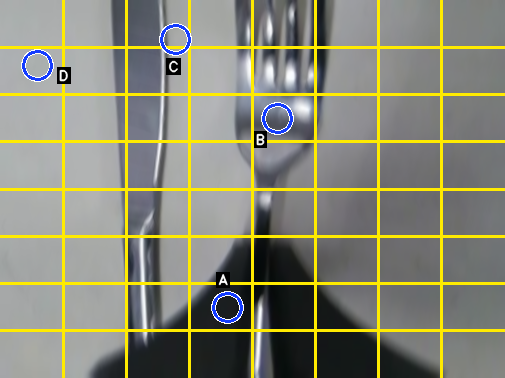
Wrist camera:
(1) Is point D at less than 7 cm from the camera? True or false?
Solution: False
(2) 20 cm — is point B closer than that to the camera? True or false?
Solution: True
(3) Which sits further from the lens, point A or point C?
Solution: point C
